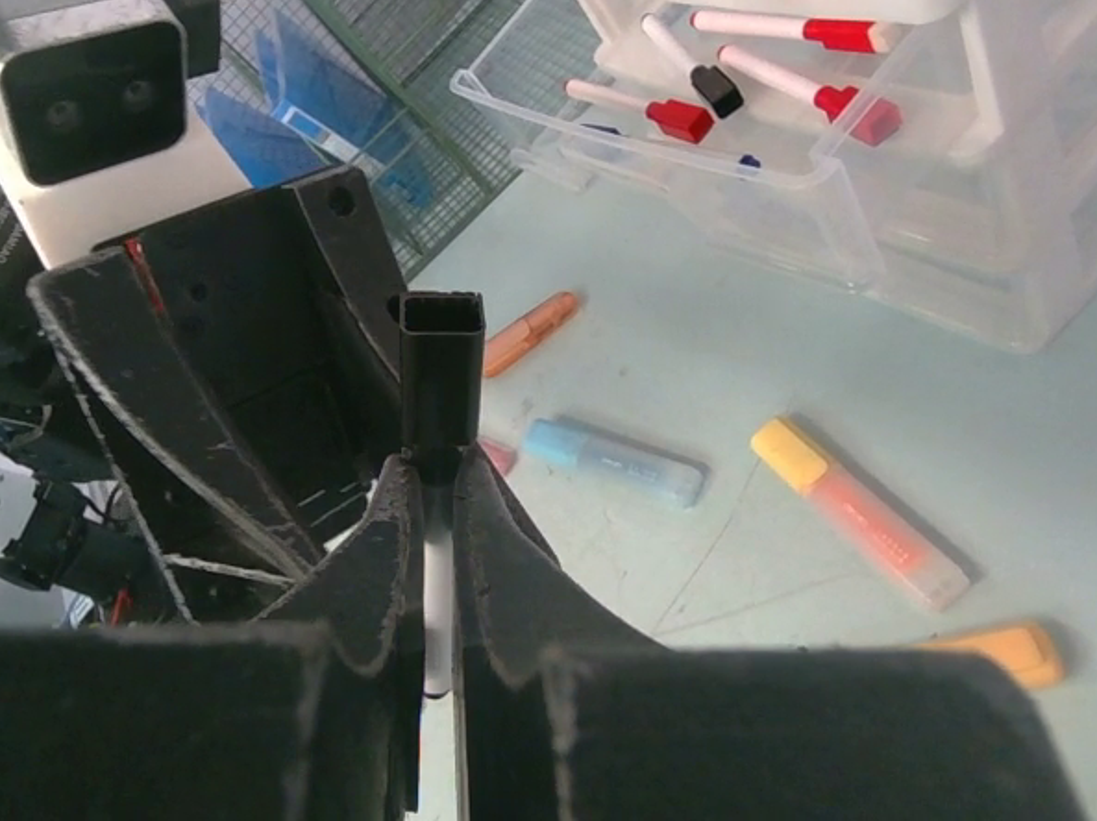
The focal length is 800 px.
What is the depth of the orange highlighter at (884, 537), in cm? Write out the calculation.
Physical size ≈ 11.3 cm
Edges: (760, 429), (954, 598)
Size in the image = √((954 − 760)² + (598 − 429)²) = 257 px
Depth = focal length × physical size ÷ size in the image = 800 × 11.3 ÷ 257 = 35.2 cm
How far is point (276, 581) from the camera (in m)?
0.189
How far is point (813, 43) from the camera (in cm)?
33.7
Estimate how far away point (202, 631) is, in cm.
3.5
